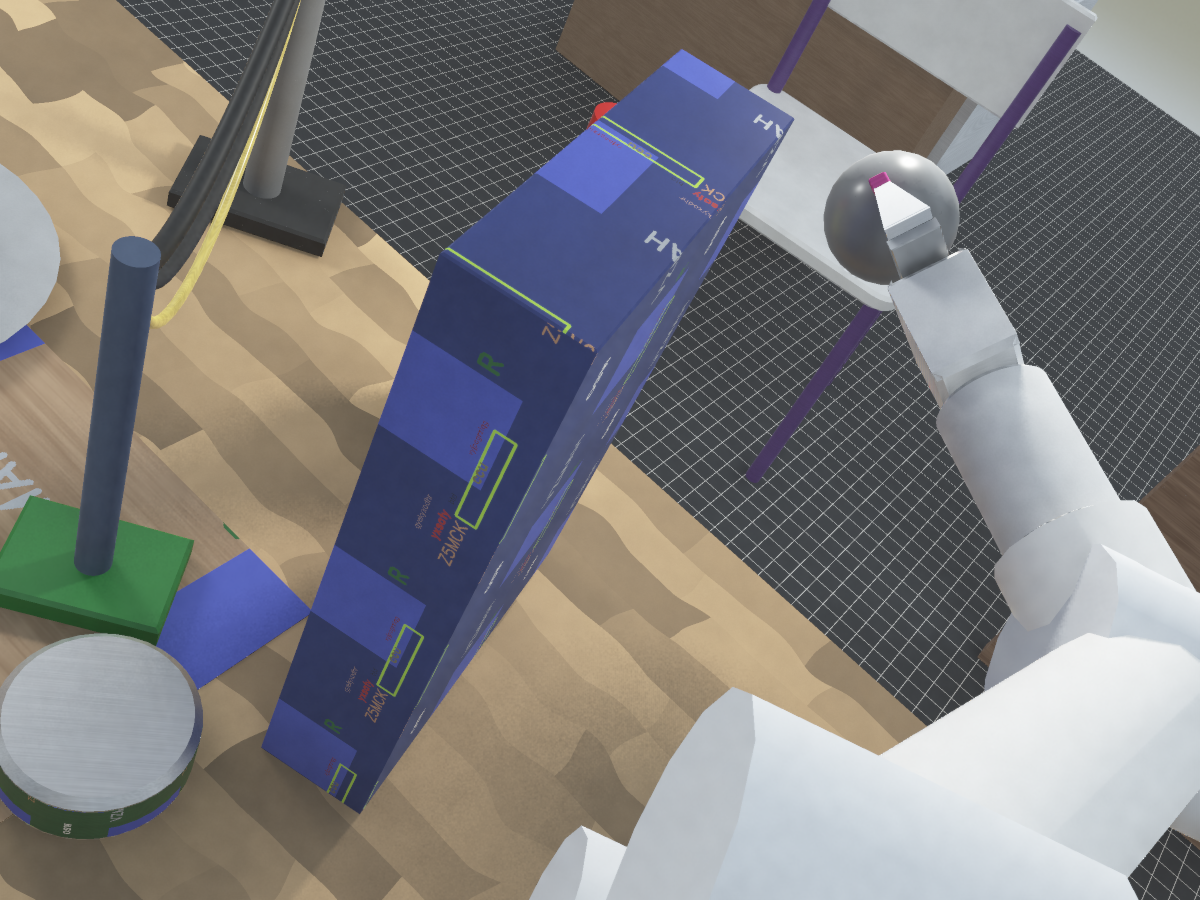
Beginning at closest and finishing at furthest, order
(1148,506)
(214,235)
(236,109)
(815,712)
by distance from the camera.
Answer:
(236,109)
(214,235)
(815,712)
(1148,506)

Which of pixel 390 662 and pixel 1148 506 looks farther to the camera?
pixel 1148 506

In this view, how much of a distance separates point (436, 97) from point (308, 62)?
1991mm

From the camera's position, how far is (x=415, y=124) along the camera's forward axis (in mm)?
2565

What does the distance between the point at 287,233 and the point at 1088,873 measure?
2.171 feet

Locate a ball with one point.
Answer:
(862, 217)

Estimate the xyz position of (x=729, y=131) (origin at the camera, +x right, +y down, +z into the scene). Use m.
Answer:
(0.051, -0.125, 0.483)

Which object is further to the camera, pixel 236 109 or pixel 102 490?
pixel 236 109

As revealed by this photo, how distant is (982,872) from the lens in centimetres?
25.2

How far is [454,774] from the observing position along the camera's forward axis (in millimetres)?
606

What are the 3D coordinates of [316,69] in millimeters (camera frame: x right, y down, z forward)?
(-592, -794, 2564)

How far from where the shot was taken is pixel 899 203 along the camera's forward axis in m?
0.555

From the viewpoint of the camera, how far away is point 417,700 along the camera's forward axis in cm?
50.2

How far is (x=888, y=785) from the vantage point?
262 millimetres

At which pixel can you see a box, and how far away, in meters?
(512, 409), 0.391 meters

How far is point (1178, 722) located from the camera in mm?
394

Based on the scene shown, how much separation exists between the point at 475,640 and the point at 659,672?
0.461 feet

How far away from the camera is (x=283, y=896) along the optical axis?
53.7 centimetres

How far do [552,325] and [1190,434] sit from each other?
2900 mm
